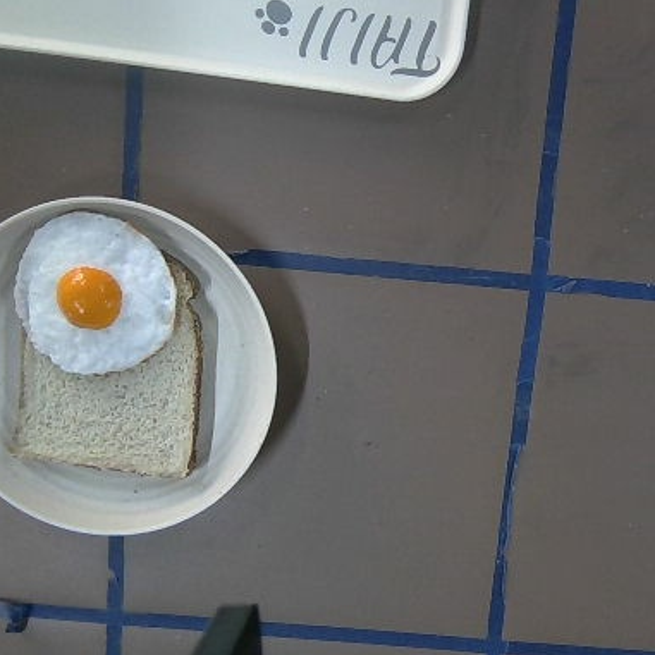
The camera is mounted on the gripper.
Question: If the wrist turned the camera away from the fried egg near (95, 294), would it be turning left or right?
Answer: right

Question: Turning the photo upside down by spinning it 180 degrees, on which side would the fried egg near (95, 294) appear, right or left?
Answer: right

